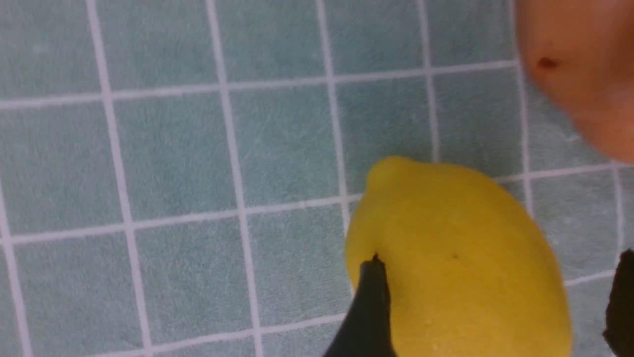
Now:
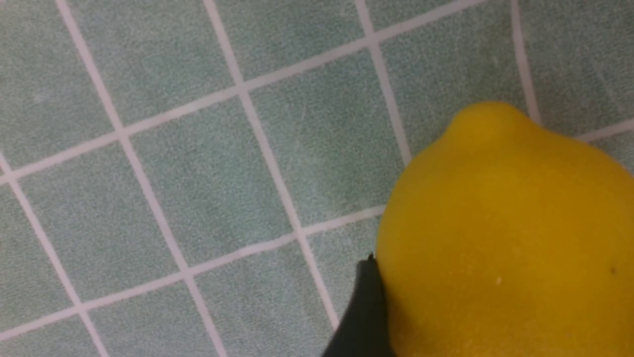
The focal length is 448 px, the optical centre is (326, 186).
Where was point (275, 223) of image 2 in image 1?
[223, 198]
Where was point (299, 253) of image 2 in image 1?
[237, 228]
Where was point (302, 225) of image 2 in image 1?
[245, 205]
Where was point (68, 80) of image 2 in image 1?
[73, 38]
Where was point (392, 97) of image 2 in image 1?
[337, 123]
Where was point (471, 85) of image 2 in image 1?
[394, 129]
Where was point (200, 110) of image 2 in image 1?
[183, 93]
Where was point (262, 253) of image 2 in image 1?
[204, 225]
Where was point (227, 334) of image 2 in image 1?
[150, 294]
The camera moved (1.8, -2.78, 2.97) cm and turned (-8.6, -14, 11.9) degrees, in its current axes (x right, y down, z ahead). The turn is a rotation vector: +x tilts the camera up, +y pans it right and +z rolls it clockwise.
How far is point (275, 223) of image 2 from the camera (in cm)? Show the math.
Same point in image 1: (223, 198)
Lens distortion: small
Corrected for the turn = (223, 198) rotated by (8.6, 14, -11.9) degrees = (331, 141)
Parallax in y = 141 - 223 = -82 px
Pixels from centre = 141 - 186 = -45 px
Depth = (focal length · move down - pixels from centre · move ahead) / parallax = (448 · (-2.78) - (-45) · 2.97) / (-82) = (-1245.44 - (-133.65)) / (-82) = -1111.79 / (-82) = 13.6 cm
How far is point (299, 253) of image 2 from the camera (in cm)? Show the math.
Same point in image 1: (237, 228)
Lens distortion: small
Corrected for the turn = (237, 228) rotated by (8.6, 14, -11.9) degrees = (351, 166)
Parallax in y = 166 - 253 = -87 px
Pixels from centre = 166 - 186 = -20 px
Depth = (focal length · move down - pixels from centre · move ahead) / parallax = (448 · (-2.78) - (-20) · 2.97) / (-87) = (-1245.44 - (-59.4)) / (-87) = -1186.04 / (-87) = 13.6 cm
